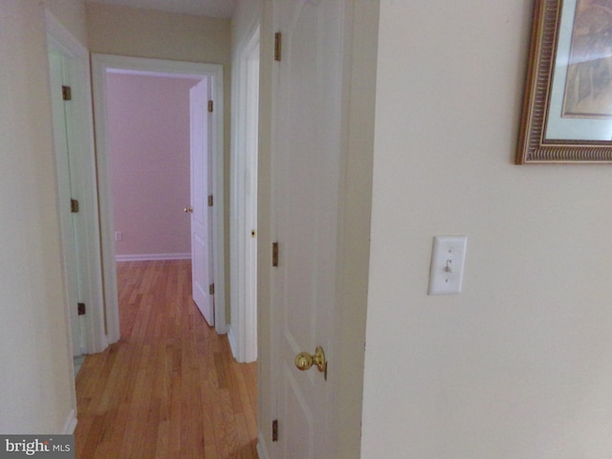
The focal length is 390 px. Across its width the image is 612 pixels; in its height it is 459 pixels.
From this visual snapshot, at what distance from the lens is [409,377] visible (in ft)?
2.57

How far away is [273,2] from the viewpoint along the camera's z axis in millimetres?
1429

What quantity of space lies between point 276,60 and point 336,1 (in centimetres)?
58

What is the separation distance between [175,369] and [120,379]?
12.9 inches

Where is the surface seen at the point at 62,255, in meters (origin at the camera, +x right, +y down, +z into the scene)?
(-1.19, 0.13, 1.90)

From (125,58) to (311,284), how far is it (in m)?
2.36

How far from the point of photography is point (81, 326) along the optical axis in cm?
272

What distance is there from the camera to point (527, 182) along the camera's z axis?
0.76 m

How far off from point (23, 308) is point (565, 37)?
1821 millimetres

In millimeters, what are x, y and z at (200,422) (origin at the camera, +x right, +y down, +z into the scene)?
(-566, 1031, 2076)

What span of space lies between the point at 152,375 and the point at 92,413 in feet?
1.40

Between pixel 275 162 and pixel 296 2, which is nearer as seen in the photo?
pixel 296 2

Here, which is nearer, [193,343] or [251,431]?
[251,431]

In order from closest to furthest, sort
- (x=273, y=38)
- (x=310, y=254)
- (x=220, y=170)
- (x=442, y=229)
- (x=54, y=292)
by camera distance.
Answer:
(x=442, y=229), (x=310, y=254), (x=273, y=38), (x=54, y=292), (x=220, y=170)

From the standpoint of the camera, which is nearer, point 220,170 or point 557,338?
point 557,338

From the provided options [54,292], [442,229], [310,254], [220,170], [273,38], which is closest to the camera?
[442,229]

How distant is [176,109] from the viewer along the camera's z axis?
5.02 m

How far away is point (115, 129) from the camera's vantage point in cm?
484

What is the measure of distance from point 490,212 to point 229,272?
8.06ft

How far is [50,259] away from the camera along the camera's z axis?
174 cm

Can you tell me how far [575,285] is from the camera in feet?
2.72

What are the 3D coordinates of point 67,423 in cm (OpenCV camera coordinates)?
(-118, 96, 192)

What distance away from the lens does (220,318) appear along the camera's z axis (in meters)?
3.09
